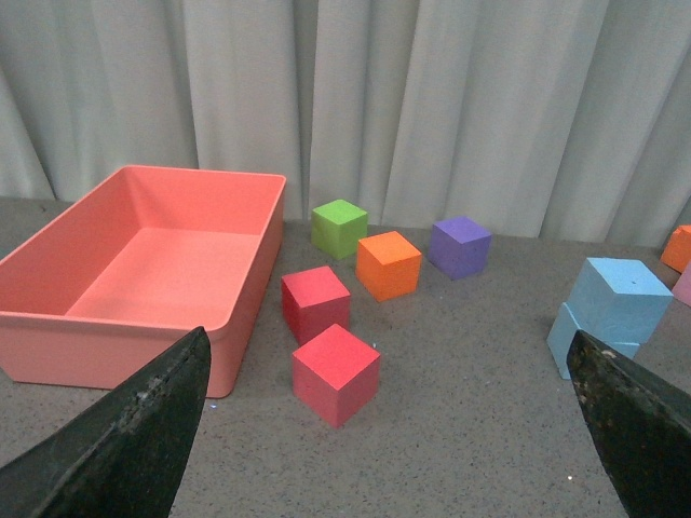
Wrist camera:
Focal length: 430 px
The depth of the spot at pixel (54, 242) is 491 mm.
The estimated depth of the spot at pixel (491, 180) from the camera is 679 mm.
From where the picture was taken, the spot at pixel (393, 313) is about 544 mm away.
